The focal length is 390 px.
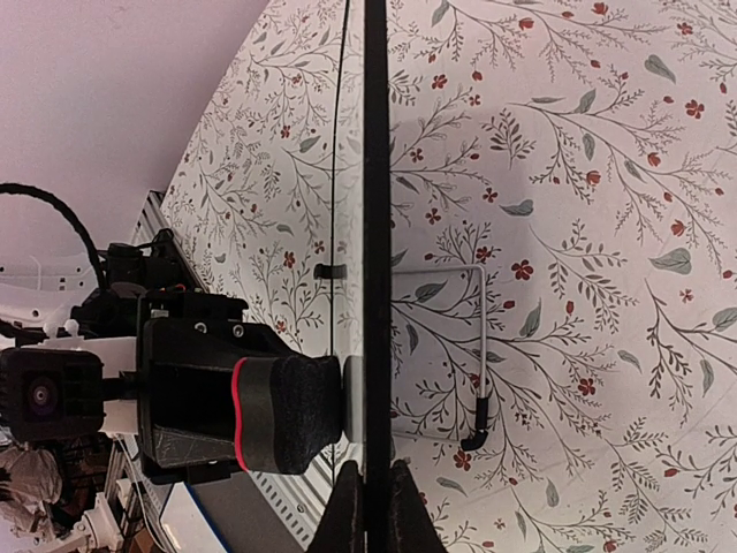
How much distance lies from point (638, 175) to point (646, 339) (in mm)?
122

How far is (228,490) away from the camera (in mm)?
479

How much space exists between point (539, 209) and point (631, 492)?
9.40 inches

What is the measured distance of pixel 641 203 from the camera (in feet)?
0.80

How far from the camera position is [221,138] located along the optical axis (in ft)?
1.78

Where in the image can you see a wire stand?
(483, 346)

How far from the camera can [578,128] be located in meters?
0.27

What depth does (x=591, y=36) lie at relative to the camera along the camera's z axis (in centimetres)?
26.3

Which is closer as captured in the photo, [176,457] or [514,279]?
[176,457]

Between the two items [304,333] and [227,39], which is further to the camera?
[227,39]

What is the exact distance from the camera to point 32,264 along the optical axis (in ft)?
1.15

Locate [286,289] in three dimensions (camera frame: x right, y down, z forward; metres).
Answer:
(-0.095, 0.017, 0.436)

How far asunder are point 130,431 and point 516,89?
0.38 metres

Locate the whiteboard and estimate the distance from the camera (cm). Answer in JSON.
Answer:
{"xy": [378, 173], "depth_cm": 8.1}

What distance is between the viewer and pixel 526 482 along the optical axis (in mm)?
273

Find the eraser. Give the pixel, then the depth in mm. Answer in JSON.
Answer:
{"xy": [282, 413], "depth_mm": 112}

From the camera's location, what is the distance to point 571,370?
0.27 metres

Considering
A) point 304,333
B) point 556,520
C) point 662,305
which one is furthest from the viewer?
point 304,333

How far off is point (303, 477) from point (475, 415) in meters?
0.22

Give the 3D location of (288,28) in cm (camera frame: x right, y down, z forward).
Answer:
(-12.0, -35.7, 48.6)
